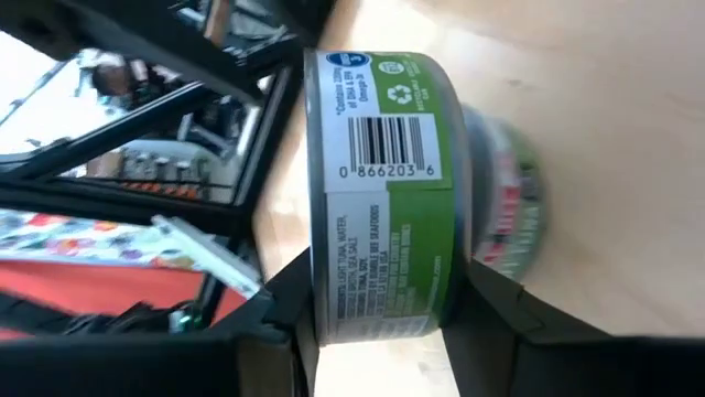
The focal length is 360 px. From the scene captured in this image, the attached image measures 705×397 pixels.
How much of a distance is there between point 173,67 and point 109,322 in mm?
542

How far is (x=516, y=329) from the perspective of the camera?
0.060 m

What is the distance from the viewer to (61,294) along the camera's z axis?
1.865 metres

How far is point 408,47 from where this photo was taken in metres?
0.230

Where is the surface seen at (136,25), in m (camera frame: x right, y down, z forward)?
(-0.057, -0.047, 0.096)

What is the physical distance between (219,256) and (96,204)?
0.137m

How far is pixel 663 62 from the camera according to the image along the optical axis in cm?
10.9

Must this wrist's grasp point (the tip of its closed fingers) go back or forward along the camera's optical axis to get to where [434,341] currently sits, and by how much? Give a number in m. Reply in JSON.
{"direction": "forward", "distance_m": 0.060}

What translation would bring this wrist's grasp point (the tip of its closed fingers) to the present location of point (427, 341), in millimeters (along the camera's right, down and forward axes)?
(28, 50, 63)

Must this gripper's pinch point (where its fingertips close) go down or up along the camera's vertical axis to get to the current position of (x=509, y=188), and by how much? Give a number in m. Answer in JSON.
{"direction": "up", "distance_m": 0.022}

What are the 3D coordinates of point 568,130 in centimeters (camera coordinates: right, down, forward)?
(8.1, -2.5, 13.1)

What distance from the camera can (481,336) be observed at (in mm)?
73

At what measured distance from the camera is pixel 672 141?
0.104m

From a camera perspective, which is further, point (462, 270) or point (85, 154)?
point (85, 154)

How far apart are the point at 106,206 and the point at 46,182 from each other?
55 mm

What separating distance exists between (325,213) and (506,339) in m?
0.041

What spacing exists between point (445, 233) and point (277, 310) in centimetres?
3.8

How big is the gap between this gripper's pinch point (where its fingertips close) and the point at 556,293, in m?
0.066

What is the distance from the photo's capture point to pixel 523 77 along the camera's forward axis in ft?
0.498

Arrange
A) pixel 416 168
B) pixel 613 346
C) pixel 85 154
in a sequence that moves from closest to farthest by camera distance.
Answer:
pixel 613 346, pixel 416 168, pixel 85 154

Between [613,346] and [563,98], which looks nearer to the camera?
[613,346]

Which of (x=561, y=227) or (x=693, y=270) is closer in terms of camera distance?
(x=693, y=270)

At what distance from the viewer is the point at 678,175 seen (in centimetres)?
10.2

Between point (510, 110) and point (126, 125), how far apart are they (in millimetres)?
340

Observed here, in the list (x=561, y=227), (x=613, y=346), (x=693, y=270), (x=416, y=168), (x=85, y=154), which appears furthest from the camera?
(x=85, y=154)

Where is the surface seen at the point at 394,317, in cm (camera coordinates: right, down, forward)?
(1.1, 2.8, 8.4)

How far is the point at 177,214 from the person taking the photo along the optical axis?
415mm
